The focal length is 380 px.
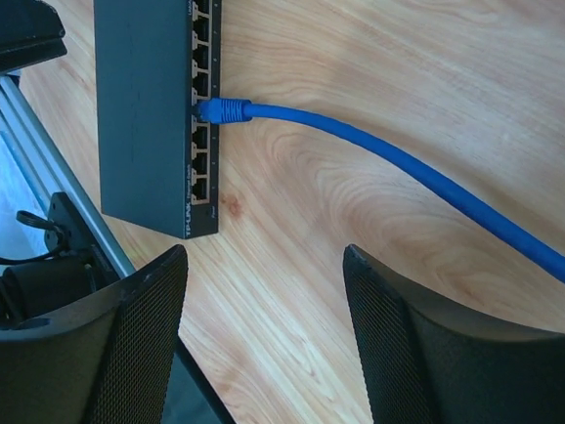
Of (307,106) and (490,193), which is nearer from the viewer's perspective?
(490,193)

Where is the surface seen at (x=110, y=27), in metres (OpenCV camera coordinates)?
(-0.109, -0.118, 0.234)

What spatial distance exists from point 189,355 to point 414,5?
25.0 cm

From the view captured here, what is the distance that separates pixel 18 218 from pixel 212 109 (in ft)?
0.82

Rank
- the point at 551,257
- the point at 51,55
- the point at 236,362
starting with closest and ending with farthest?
the point at 551,257 → the point at 51,55 → the point at 236,362

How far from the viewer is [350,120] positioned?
6.61 inches

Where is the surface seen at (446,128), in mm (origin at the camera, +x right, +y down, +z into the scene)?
(61, -31, 144)

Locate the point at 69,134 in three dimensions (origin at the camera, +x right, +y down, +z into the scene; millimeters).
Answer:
(-200, -73, 346)

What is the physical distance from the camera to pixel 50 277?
0.938 ft

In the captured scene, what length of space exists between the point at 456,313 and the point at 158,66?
0.637 feet

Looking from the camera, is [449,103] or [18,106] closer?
[449,103]

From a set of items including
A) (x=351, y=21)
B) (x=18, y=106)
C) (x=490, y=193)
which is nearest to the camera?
(x=490, y=193)

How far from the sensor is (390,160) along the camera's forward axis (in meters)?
0.15

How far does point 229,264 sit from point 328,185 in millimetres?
86

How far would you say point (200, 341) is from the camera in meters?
0.26

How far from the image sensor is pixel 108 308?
86 millimetres

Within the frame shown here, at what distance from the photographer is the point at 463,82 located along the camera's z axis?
0.14 m

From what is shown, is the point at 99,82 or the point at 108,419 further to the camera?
the point at 99,82

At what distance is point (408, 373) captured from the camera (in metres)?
0.09

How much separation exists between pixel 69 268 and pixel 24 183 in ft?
0.62

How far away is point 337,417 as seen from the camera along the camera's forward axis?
191mm

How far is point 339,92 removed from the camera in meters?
0.17

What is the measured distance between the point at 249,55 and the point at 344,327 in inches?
5.80
